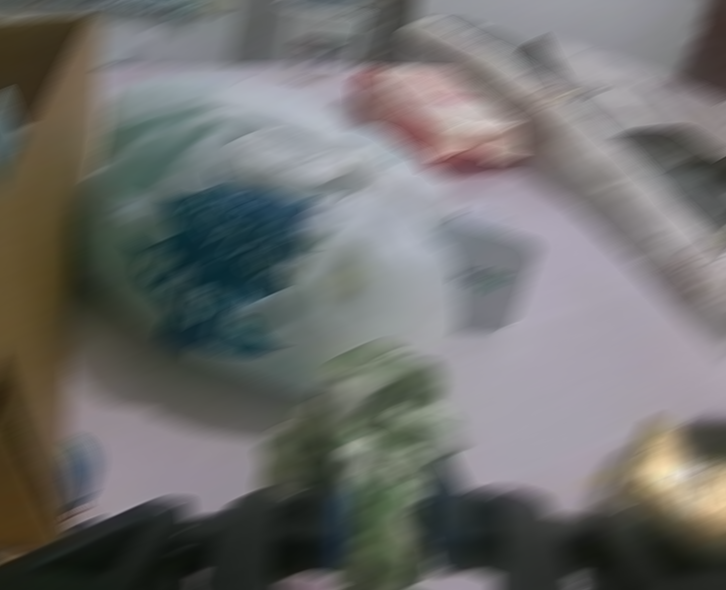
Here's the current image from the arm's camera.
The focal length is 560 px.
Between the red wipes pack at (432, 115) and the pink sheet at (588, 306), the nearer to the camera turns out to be the pink sheet.
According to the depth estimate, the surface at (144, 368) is 10.4 in from the camera.
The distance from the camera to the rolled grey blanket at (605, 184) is 17.8 in.
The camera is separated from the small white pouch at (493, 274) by 12.9 in.
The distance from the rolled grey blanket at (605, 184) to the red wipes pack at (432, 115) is 6.6 in.
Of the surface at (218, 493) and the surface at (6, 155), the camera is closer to the surface at (218, 493).
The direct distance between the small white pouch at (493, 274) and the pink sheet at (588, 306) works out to 3.7 in.
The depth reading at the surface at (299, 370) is 9.6 in.
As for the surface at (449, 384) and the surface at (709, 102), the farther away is the surface at (709, 102).
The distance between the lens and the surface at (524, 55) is 29.5 in.
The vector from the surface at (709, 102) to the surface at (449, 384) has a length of 33.4 in.
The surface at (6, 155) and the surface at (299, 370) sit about 8.1 in from each other.
